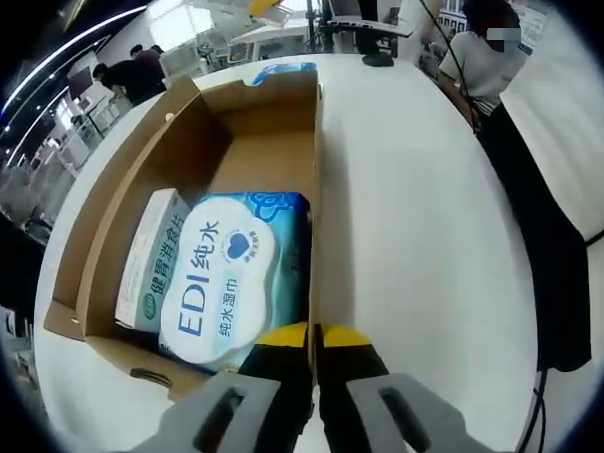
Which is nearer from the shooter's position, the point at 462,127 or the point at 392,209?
the point at 392,209

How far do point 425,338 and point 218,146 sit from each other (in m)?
0.315

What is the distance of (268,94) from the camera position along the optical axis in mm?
215

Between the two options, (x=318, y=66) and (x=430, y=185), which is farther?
(x=318, y=66)

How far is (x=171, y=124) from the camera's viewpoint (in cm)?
17.0

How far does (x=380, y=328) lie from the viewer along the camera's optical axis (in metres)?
0.142

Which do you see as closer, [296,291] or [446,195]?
[296,291]

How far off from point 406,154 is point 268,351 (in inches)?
10.04

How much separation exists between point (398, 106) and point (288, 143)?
0.211m

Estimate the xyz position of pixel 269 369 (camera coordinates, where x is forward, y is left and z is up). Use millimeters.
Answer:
(63, 12, -52)

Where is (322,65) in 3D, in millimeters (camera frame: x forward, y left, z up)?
(431, -49, 419)

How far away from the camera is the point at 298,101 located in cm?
22.3

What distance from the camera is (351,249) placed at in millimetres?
178

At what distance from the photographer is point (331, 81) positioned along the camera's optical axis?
1.190 feet

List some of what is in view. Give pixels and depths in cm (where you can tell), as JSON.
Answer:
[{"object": "blue-and-white wipes pack", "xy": [232, 278], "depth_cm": 11.2}, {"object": "cardboard box", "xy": [97, 238]}, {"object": "white carton", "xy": [149, 258], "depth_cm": 12.2}]

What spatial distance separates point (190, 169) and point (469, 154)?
0.372 meters

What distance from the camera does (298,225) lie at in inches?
5.56

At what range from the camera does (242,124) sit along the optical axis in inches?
10.09
